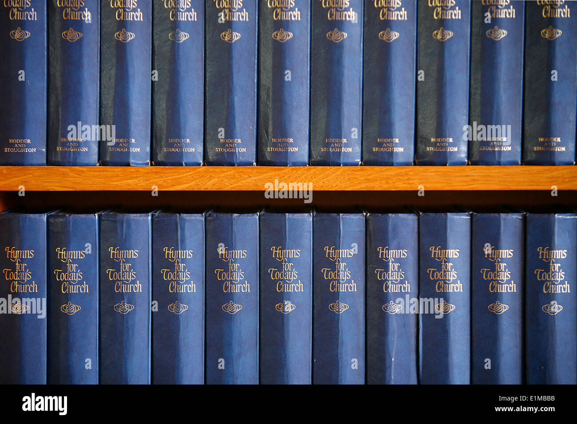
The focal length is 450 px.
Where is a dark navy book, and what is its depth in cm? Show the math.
Position in the image: (286, 297)
Endpoints: (286, 213), (286, 383)
Size in the image = 383 - 213 = 170 px
True size ~ 16.7 cm
Distance from the camera = focal length * true size / size in the image = 450 * 16.7 / 170 = 44.2 cm
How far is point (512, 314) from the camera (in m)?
0.441
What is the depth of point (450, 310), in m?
0.442
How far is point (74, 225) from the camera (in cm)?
43.9
